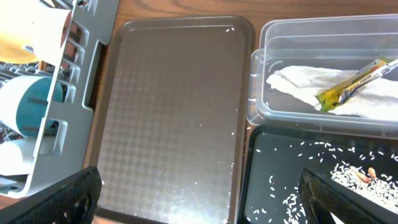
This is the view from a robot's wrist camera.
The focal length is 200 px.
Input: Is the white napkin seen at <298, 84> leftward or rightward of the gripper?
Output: It's right for the white napkin seen at <298, 84>.
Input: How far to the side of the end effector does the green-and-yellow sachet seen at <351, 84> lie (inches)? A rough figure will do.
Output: Just about 9in to the right.
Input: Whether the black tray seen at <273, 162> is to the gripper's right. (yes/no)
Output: yes
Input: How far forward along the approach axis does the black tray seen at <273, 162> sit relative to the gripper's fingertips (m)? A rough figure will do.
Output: Close to 0.20m.
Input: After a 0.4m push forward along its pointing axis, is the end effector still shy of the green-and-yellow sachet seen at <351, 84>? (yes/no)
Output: no
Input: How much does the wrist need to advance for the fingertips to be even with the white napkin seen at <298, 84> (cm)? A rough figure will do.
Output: 24cm or so.
